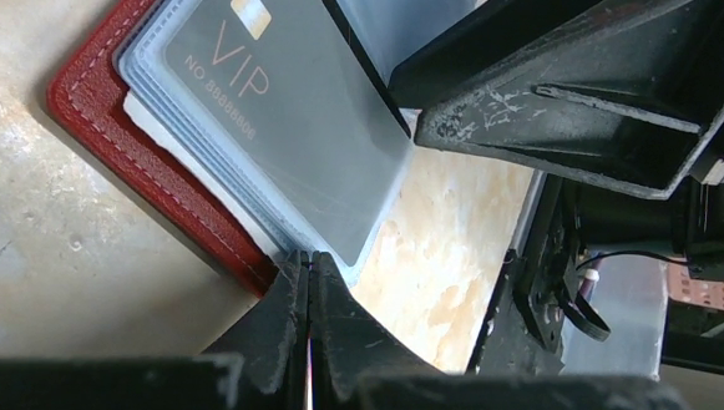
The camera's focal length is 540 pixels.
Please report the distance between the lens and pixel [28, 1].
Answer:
about 0.091 m
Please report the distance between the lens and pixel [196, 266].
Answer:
about 0.126 m
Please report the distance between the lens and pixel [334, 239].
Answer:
about 0.155 m
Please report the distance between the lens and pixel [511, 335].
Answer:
about 0.307 m
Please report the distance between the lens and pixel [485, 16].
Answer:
about 0.174 m
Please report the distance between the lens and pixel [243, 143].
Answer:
about 0.125 m
